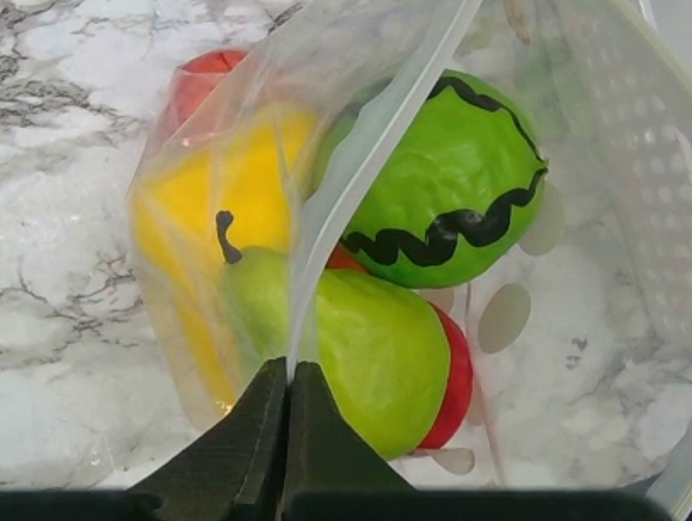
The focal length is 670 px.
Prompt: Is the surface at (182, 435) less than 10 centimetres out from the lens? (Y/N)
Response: N

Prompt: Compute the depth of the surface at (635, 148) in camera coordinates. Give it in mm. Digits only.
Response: 344

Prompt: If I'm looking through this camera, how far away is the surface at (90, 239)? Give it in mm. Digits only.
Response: 342

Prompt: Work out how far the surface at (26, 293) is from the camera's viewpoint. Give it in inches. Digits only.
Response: 13.3

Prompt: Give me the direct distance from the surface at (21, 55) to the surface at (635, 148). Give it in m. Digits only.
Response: 0.314

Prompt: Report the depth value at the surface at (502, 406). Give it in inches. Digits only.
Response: 15.1

